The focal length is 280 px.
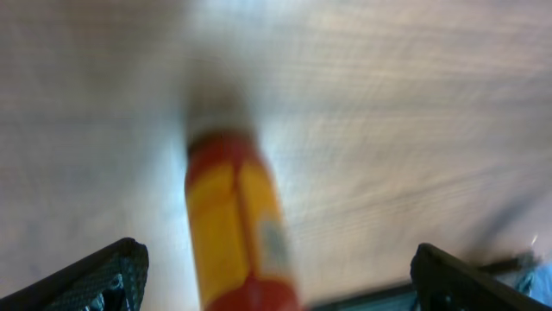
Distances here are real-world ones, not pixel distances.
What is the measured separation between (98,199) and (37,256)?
0.078 m

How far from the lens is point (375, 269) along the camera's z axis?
380mm

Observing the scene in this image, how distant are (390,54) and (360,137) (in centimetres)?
7.3

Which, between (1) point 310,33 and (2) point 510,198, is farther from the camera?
(2) point 510,198

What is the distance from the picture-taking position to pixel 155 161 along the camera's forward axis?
212mm

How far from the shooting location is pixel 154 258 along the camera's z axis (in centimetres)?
26.6

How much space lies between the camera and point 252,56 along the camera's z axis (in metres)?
0.190

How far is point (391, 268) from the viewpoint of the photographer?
0.389 meters

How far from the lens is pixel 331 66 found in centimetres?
20.8

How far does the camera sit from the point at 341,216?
30.2cm

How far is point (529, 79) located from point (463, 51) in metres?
0.094

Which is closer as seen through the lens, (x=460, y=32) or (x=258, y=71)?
(x=258, y=71)

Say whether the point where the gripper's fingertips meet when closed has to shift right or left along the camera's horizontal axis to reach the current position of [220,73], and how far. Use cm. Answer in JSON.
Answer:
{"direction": "left", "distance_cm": 3.8}

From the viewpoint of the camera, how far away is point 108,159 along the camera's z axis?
0.663 ft

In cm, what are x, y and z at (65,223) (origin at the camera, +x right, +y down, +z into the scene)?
(-16.8, 5.3, 22.1)

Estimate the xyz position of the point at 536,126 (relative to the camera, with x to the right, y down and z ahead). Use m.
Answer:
(0.286, -0.033, 0.306)

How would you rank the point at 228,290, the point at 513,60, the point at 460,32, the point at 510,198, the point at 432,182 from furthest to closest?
1. the point at 510,198
2. the point at 432,182
3. the point at 513,60
4. the point at 460,32
5. the point at 228,290

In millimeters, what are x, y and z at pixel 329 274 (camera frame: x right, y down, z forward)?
(67, 151, 357)

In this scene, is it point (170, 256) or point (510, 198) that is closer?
point (170, 256)

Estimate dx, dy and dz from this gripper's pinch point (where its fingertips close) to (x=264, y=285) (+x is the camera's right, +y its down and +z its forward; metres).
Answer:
(-0.005, 0.028, 0.039)

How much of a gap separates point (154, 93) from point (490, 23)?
0.264 metres

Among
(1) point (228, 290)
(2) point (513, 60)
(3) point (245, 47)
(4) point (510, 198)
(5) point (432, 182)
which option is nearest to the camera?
(1) point (228, 290)

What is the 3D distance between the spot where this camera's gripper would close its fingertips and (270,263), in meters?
0.055

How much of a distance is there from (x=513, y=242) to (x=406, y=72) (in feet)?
1.340

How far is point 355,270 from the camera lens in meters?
0.368

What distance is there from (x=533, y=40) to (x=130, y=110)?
0.334 meters

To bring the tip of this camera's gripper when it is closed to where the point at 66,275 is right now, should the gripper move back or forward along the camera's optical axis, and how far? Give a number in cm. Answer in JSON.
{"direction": "back", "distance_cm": 2.9}
